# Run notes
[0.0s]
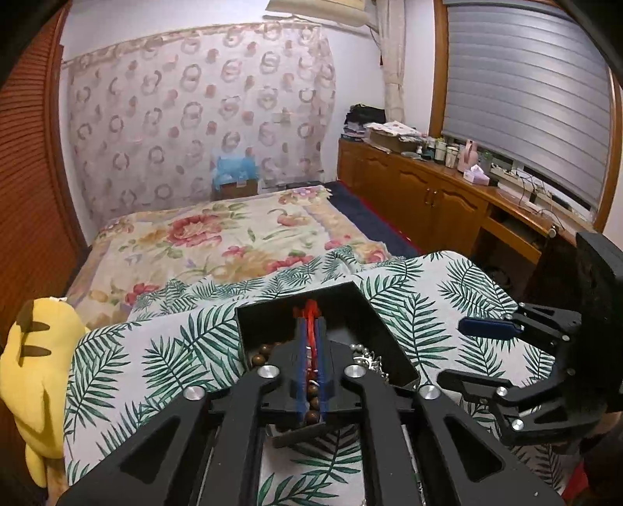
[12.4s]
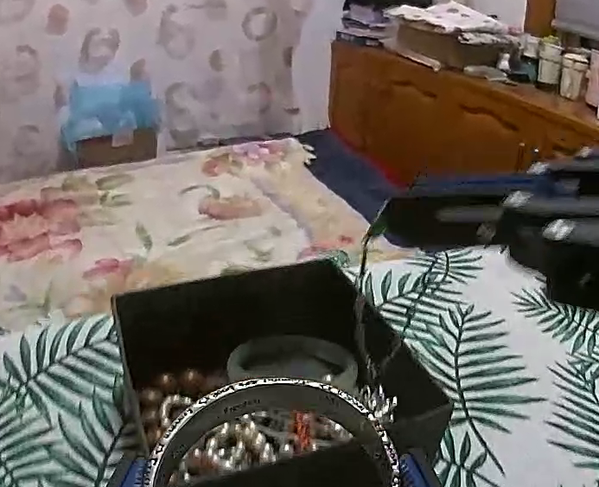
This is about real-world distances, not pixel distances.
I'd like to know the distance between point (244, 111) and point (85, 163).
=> ~715 millimeters
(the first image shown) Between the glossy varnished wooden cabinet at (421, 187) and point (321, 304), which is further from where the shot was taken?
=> The glossy varnished wooden cabinet at (421, 187), by depth.
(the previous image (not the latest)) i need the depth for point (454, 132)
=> The camera is 1409 millimeters from point (454, 132).
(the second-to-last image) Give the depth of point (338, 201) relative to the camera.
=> Roughly 1293 millimeters from the viewpoint.
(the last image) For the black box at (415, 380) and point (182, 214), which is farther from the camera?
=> Point (182, 214), it's more distant.
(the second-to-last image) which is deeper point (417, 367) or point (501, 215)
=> Farther: point (501, 215)
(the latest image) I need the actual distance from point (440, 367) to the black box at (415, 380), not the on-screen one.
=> It's about 87 millimeters.
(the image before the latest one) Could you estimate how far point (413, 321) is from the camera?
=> I'd say 281 millimeters.
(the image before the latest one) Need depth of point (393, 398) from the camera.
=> 70 millimeters or so.
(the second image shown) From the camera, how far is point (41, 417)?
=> About 255 millimeters from the camera.
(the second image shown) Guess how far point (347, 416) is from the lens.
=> Point (347, 416) sits about 128 millimeters away.
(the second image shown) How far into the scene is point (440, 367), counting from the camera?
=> That's 314 millimeters.
